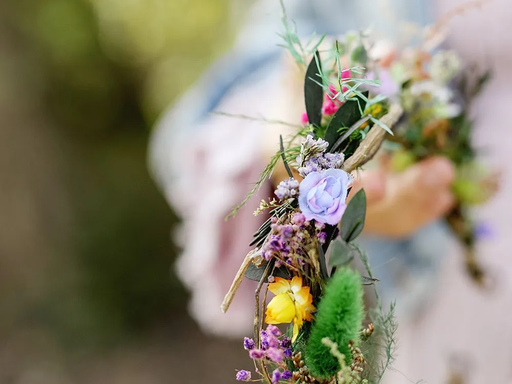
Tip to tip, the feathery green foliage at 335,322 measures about 0.04 meters.
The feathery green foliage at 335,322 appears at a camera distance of 0.35 meters.
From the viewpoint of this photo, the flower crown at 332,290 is 0.35 meters away.
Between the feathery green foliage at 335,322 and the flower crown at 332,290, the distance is 0.01 meters.
